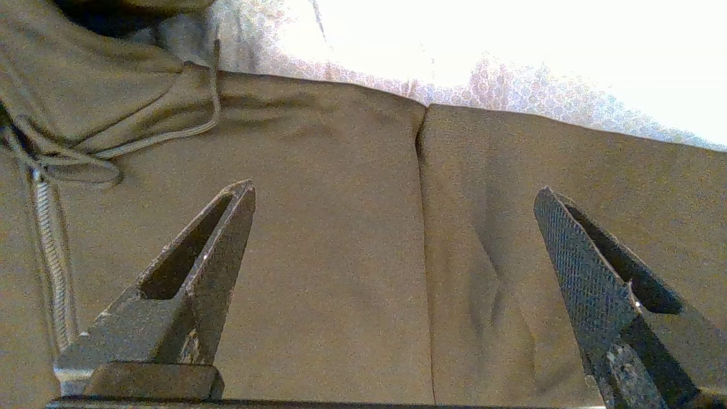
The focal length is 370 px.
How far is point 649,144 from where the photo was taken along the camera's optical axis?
0.799ft

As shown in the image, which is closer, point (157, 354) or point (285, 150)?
point (157, 354)

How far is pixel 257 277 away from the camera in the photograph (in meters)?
0.274

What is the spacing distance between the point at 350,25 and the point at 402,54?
4.4 cm

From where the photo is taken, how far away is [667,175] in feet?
0.799

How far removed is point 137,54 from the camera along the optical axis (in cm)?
23.1

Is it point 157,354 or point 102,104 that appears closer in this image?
point 157,354

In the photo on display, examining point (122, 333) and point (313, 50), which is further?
point (313, 50)

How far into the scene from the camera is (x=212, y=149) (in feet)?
0.885

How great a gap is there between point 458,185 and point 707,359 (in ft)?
0.663

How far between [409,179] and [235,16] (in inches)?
6.90

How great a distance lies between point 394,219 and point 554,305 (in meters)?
0.131

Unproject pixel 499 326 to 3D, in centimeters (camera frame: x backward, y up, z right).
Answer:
(-26.9, -8.9, 9.9)

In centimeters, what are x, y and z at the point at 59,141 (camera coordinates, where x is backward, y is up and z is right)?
(-26.3, 4.7, -22.2)

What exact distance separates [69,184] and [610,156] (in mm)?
386

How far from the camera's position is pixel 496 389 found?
0.894ft

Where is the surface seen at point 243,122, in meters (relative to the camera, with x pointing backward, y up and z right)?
(-0.266, 0.061, -0.089)

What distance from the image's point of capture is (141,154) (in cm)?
27.2

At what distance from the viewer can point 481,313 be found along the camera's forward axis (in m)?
0.270

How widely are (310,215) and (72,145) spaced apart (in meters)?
0.182

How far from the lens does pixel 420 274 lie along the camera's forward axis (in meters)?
0.271
